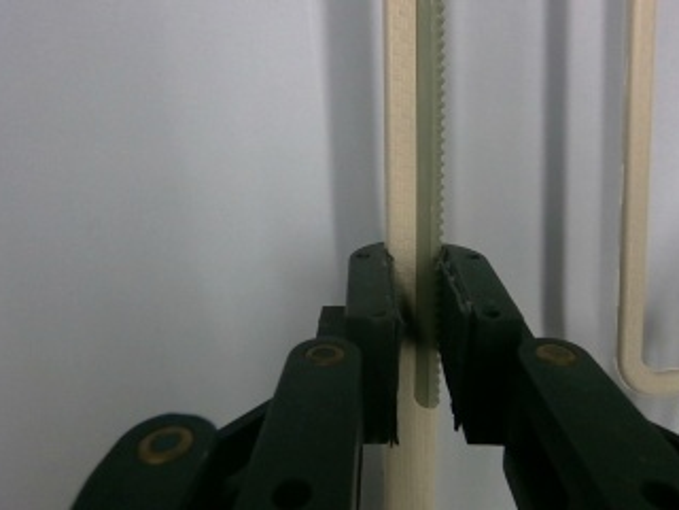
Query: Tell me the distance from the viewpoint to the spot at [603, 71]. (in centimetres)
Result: about 12.0 centimetres
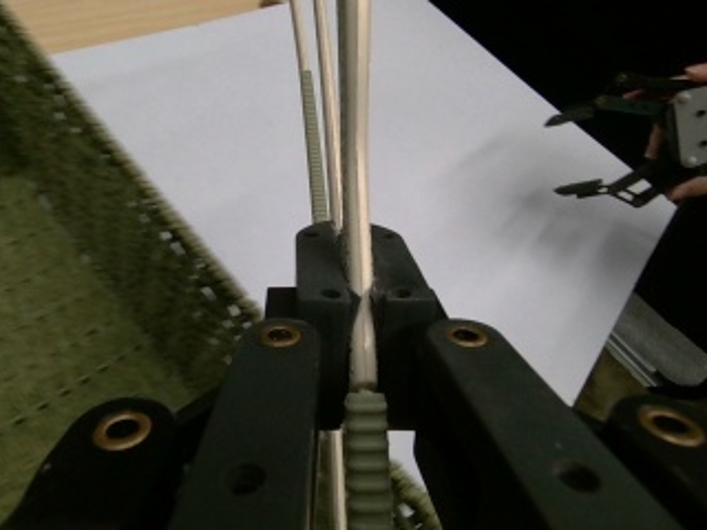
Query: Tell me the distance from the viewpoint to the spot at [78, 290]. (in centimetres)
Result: about 27.9 centimetres
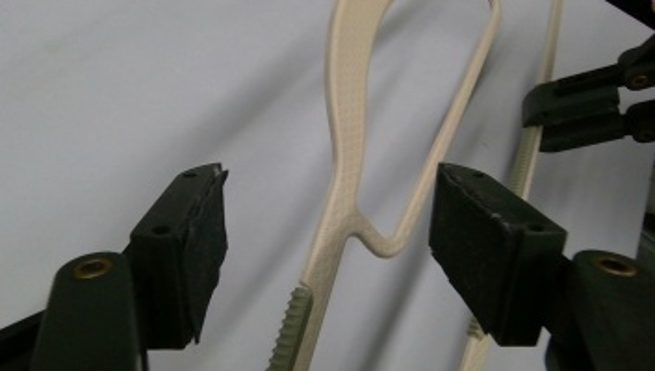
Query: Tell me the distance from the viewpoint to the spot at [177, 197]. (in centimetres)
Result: about 8.6 centimetres
